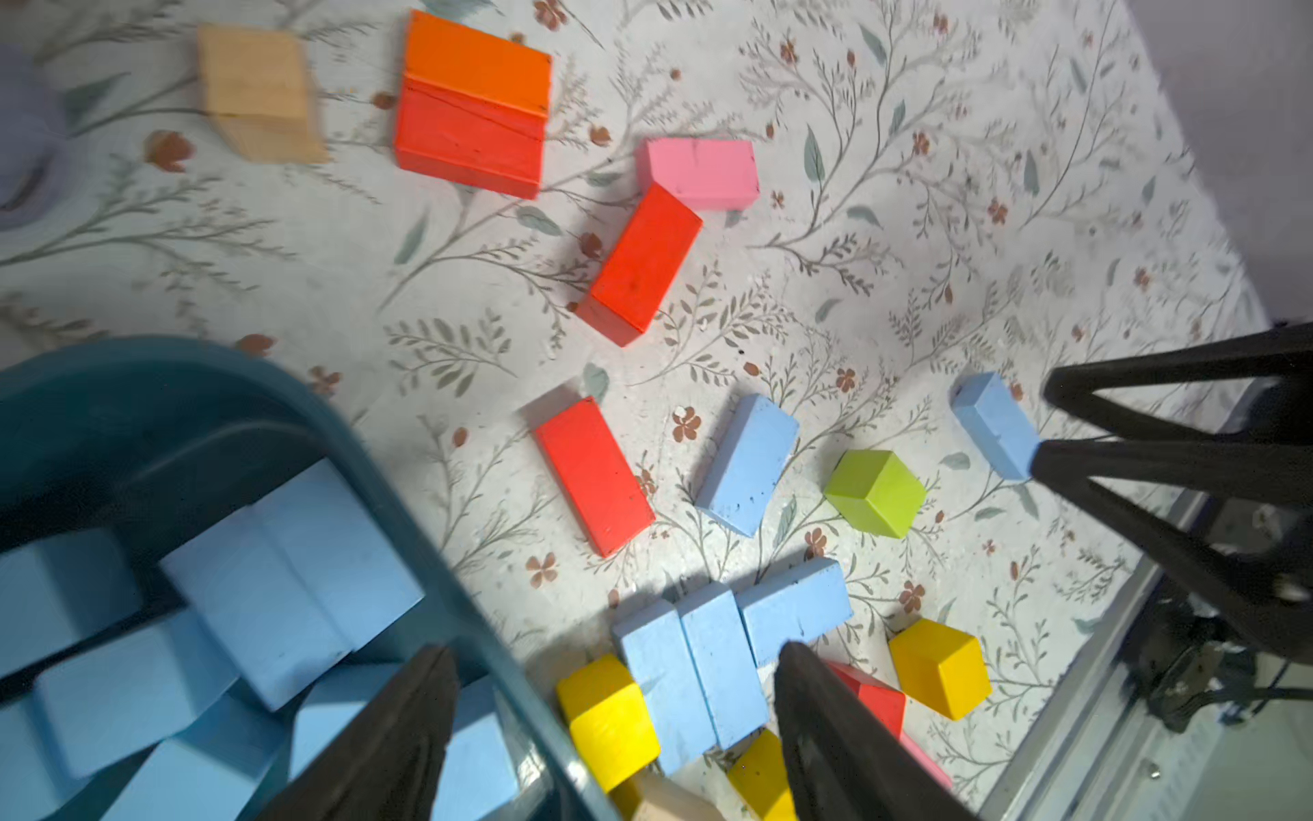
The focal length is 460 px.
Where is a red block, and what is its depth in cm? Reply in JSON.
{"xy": [576, 440], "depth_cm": 19.3}
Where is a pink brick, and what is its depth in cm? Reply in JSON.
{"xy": [704, 172], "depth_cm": 21.9}
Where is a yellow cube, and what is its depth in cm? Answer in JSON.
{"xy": [937, 654], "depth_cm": 23.4}
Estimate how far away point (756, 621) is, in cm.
21.7
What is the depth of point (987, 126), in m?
0.304
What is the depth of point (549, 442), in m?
0.190
